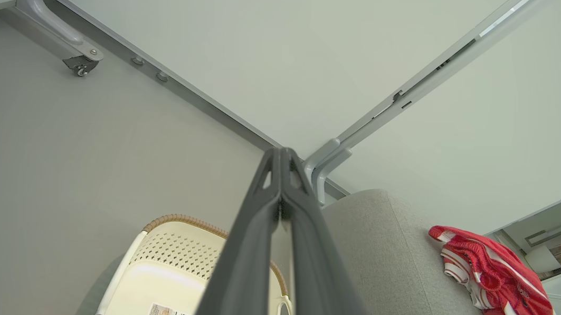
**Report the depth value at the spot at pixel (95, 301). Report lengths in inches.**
17

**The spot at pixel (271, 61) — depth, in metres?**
0.73

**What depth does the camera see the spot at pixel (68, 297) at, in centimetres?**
40

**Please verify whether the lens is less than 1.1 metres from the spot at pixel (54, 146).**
yes

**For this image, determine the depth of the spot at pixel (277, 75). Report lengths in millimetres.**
761

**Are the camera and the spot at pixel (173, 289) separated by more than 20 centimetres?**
yes

